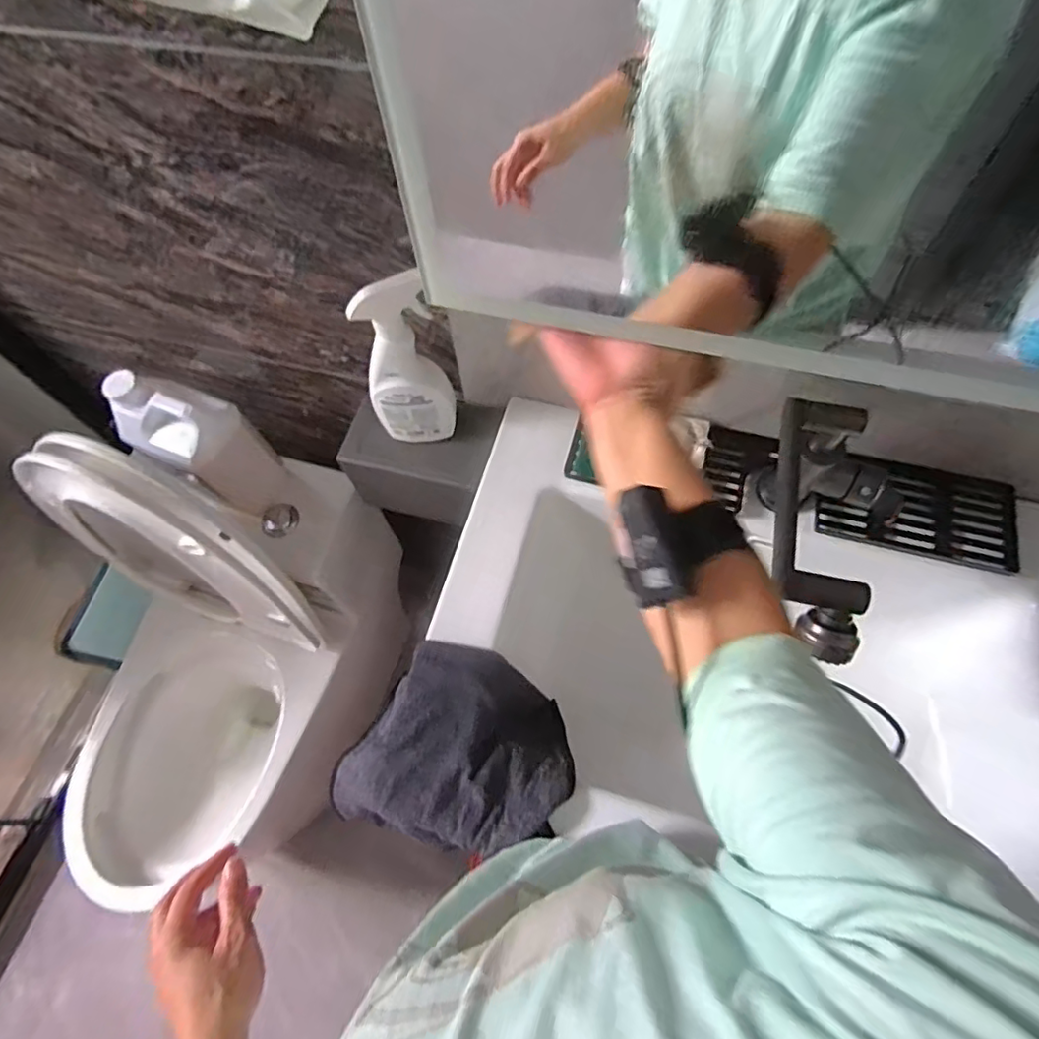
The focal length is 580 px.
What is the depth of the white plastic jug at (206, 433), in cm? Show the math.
Edges: (103, 381), (285, 486)
True span ≈ 30.5 cm
Span in pixels = √((285 − 103)² + (486 − 381)²) = 210 px
Depth = focal length × true span / span in pixels = 580 × 30.5 / 210 = 84.2 cm
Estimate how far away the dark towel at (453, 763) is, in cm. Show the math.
Edges: (366, 732), (572, 795)
True span ≈ 22.1 cm
Span in pixels = √((572 − 366)² + (795 − 732)²) = 215 px
Depth = focal length × true span / span in pixels = 580 × 22.1 / 215 = 59.6 cm
